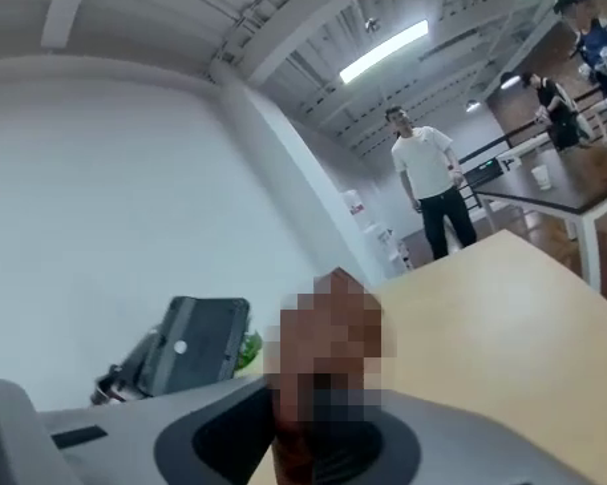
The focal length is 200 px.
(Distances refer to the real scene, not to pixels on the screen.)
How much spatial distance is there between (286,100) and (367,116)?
2412 millimetres

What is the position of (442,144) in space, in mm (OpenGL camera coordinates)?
(1214, 891, -1508)

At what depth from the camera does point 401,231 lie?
5120 millimetres

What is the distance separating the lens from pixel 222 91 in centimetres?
144.1

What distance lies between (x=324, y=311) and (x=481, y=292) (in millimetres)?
510

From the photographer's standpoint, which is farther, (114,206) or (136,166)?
(136,166)

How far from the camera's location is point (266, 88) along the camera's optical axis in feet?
7.093

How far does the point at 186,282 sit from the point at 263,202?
78.2 centimetres

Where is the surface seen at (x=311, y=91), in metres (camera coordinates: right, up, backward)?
(0.131, 2.244, -2.652)

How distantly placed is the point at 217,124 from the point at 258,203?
0.753 m

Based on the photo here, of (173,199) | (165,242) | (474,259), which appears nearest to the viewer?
(474,259)

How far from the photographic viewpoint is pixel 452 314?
0.386 metres

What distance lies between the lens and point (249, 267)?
949 millimetres

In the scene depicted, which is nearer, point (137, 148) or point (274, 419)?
point (274, 419)

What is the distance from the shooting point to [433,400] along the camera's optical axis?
226mm

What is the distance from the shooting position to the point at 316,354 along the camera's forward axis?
8.4 cm

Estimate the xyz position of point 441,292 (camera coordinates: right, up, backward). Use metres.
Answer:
(0.388, -0.131, -0.486)

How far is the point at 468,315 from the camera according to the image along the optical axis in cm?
34.8

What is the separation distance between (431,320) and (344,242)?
99.5cm

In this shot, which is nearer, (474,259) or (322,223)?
(474,259)

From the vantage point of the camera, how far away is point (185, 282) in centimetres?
66.7

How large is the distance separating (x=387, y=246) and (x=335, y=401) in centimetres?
218.8

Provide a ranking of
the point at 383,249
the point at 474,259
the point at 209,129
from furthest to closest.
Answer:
the point at 383,249 → the point at 209,129 → the point at 474,259
